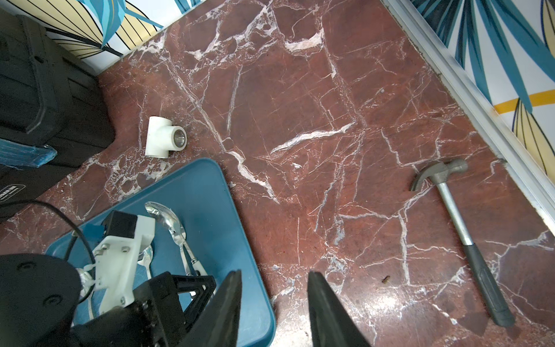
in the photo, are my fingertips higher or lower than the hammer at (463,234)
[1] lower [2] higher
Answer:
1
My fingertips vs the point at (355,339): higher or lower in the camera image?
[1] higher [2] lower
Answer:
1
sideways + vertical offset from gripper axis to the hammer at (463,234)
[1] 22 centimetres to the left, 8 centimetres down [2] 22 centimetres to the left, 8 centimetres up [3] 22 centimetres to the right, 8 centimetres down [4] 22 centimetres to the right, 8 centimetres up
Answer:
3
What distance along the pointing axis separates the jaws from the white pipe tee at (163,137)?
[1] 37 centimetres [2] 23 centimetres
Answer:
2
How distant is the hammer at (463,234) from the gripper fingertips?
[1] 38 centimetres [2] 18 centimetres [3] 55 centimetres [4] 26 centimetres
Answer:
4
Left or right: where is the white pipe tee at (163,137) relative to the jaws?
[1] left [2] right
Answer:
1
